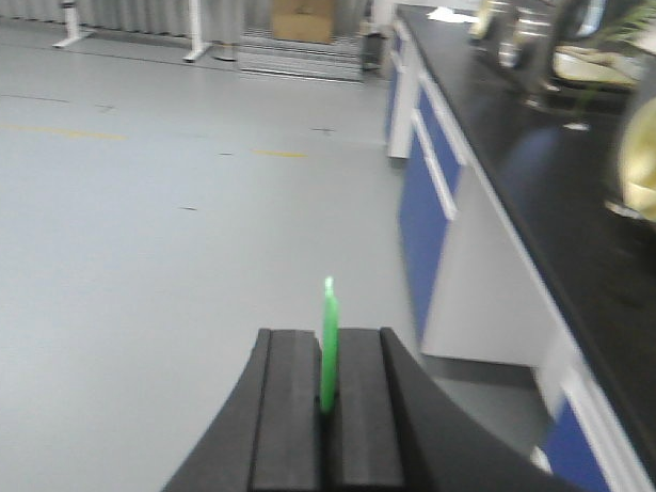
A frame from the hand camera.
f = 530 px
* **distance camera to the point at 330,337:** 105 millimetres.
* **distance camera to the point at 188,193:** 2315 millimetres.
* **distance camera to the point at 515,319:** 1423 millimetres.
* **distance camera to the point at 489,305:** 1399 millimetres.
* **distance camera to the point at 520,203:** 826 millimetres.
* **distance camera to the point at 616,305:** 608 millimetres.
